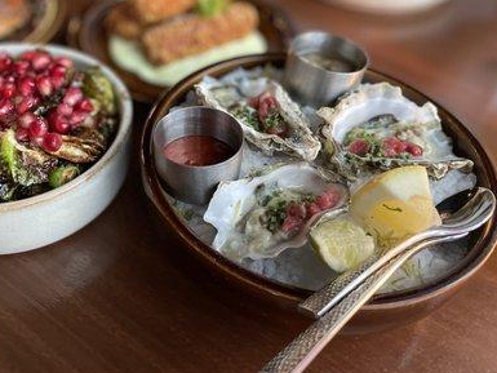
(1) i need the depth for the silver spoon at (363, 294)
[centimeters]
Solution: 45.7
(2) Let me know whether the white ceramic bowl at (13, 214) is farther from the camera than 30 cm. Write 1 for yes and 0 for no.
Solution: 1
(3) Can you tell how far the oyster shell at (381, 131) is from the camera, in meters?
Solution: 0.566
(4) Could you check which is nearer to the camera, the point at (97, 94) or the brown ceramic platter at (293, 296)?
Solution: brown ceramic platter at (293, 296)
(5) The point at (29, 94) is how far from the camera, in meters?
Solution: 0.580
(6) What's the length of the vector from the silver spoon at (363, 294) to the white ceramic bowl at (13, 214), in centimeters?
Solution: 21.6
